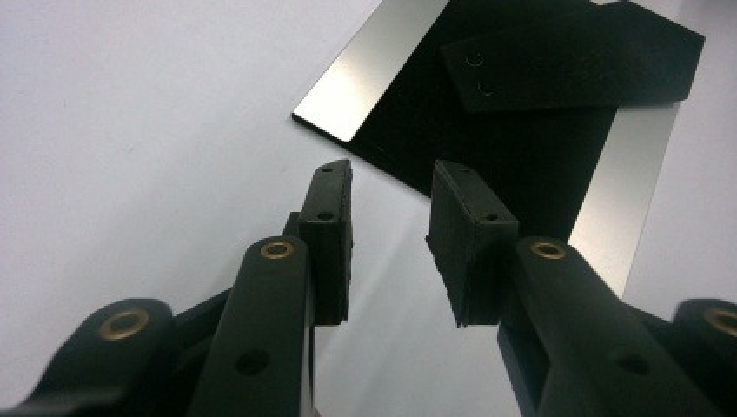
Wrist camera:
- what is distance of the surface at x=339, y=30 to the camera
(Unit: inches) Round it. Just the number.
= 8
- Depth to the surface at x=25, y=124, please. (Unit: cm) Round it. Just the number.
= 15
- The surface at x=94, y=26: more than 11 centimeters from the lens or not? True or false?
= true
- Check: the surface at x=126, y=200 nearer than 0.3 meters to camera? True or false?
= true
